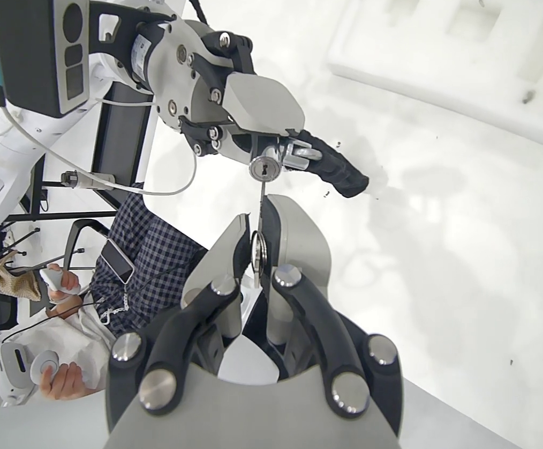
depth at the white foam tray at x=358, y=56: 35.2 cm.
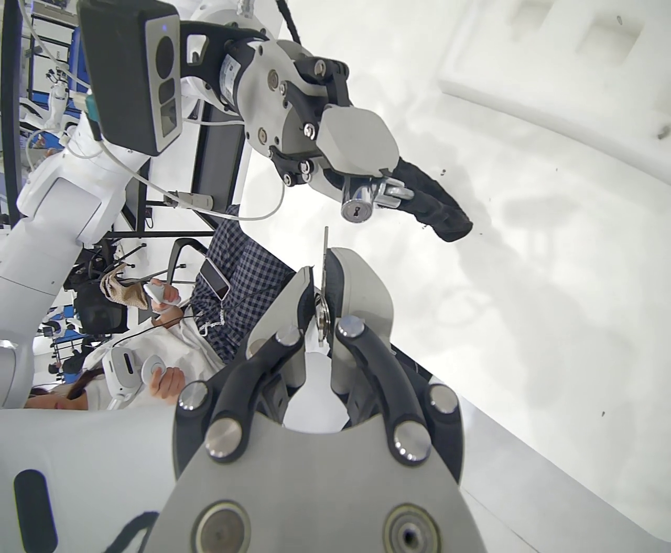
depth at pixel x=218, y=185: 113.4 cm.
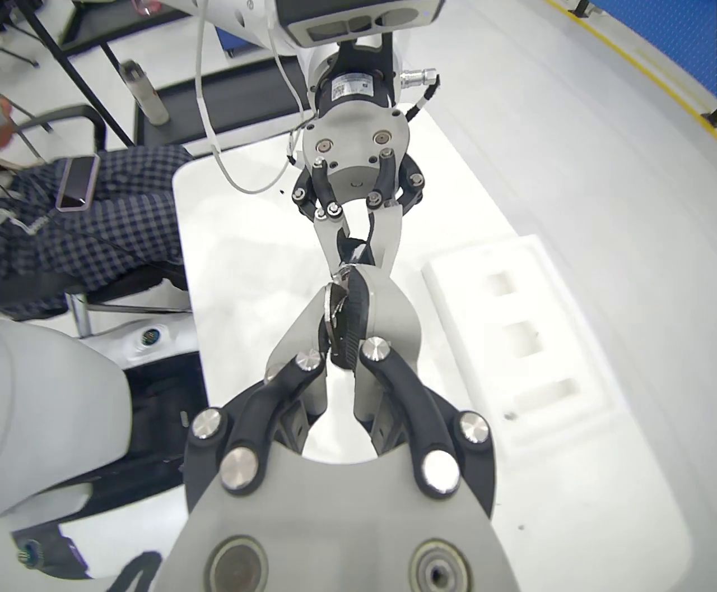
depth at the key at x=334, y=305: 11.2 cm.
